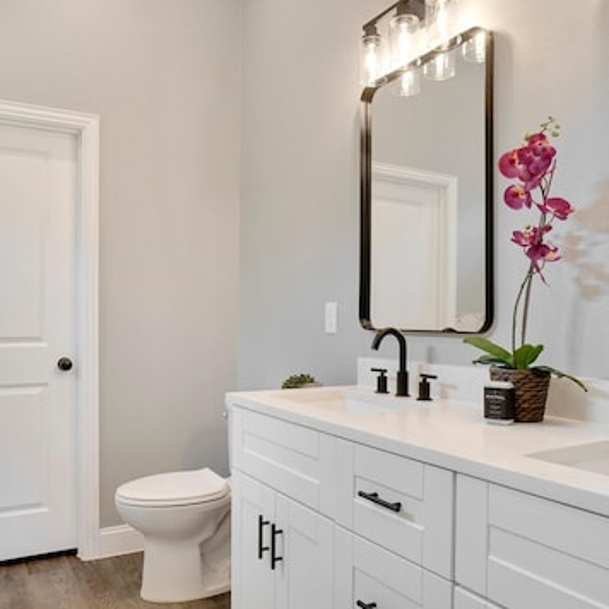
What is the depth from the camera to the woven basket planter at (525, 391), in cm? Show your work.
Opposite edges: (489, 377), (551, 377)
Actual size across the view ≈ 14.7 cm
Size in pixels = 551 - 489 = 62 px
Focal length ≈ 590 px
Depth = focal length · actual size / size in pixels = 590 · 14.7 / 62 = 139.9 cm
